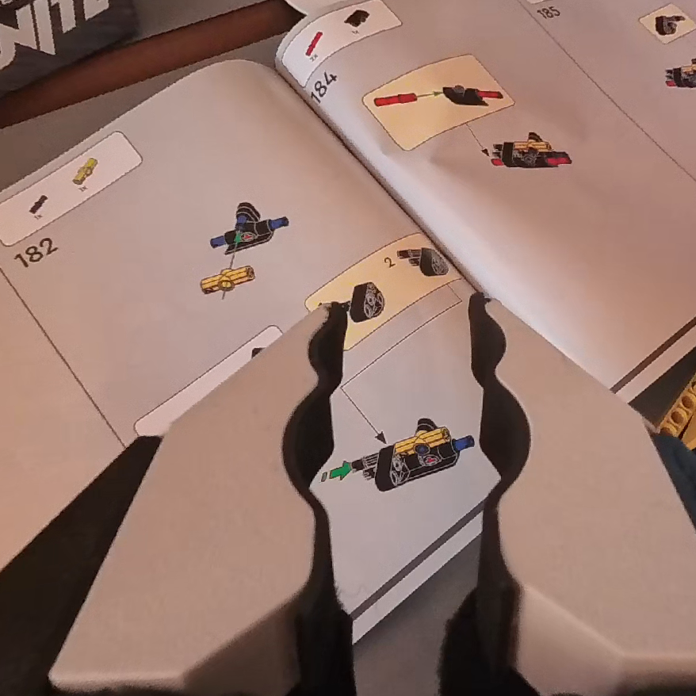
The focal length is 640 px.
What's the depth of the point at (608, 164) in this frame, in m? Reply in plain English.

From the viewpoint of this photo, the point at (608, 164) is 0.257 metres away.

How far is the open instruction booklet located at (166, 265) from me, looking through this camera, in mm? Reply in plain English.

From the lens, the open instruction booklet located at (166, 265) is about 223 millimetres away.

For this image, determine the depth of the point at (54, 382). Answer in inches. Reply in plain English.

Along the camera's viewing axis, the point at (54, 382) is 8.3 inches out.

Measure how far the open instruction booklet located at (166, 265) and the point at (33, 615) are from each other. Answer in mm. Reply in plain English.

Measured in 3D, the distance from the open instruction booklet located at (166, 265) to the point at (33, 615) is 163 millimetres.

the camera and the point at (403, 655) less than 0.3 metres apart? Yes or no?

Yes.

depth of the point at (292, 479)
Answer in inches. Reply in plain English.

The estimated depth of the point at (292, 479) from the camera is 3.4 inches.

